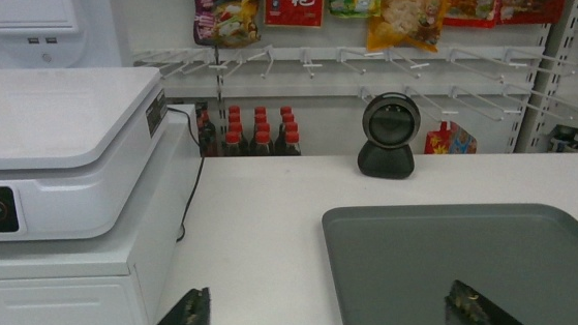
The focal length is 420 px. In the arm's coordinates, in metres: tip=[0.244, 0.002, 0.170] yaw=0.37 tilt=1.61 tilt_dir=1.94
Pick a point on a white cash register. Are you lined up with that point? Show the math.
White cash register: at (39, 187)
Spot straight below the gripper: below the picture
Error right in the picture ≈ -0.188 m
Error up in the picture ≈ 0.202 m
Picture right, in the arm's axes = (cos(yaw), sin(yaw)) = (cos(0.37), sin(0.37)) = (0.932, 0.362)
Picture up, in the arm's axes = (-sin(yaw), cos(yaw)) = (-0.362, 0.932)
Move = error right × picture right + error up × picture up = -0.188 × (0.932, 0.362) + 0.202 × (-0.362, 0.932) = (-0.248, 0.120) m
Target = tip + move = (0.244, 0.002) + (-0.248, 0.120) = (-0.004, 0.122) m
Length of the move = √((-0.248)² + 0.120²) = 0.276 m
Lined up (within 0.02 m)? 0.276 ≥ 0.02, so no
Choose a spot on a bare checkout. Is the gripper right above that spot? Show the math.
Bare checkout: at (277, 239)
Spot straight below the gripper: below the picture
Error right in the picture ≈ -0.013 m
Error up in the picture ≈ 0.383 m
Picture right, in the arm's axes = (cos(yaw), sin(yaw)) = (cos(0.37), sin(0.37)) = (0.932, 0.362)
Picture up, in the arm's axes = (-sin(yaw), cos(yaw)) = (-0.362, 0.932)
Move = error right × picture right + error up × picture up = -0.013 × (0.932, 0.362) + 0.383 × (-0.362, 0.932) = (-0.151, 0.352) m
Target = tip + move = (0.244, 0.002) + (-0.151, 0.352) = (0.093, 0.354) m
Length of the move = √((-0.151)² + 0.352²) = 0.383 m
Lined up (within 0.02 m)? 0.383 ≥ 0.02, so no
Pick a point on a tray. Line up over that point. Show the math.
Tray: at (463, 271)
Spot straight below the gripper: below the picture
Error right in the picture ≈ 0.203 m
Error up in the picture ≈ 0.312 m
Picture right, in the arm's axes = (cos(yaw), sin(yaw)) = (cos(0.37), sin(0.37)) = (0.932, 0.362)
Picture up, in the arm's axes = (-sin(yaw), cos(yaw)) = (-0.362, 0.932)
Move = error right × picture right + error up × picture up = 0.203 × (0.932, 0.362) + 0.312 × (-0.362, 0.932) = (0.076, 0.364) m
Target = tip + move = (0.244, 0.002) + (0.076, 0.364) = (0.320, 0.366) m
Length of the move = √(0.076² + 0.364²) = 0.372 m
Lined up before moving (within 0.02 m)? 0.372 ≥ 0.02, so no
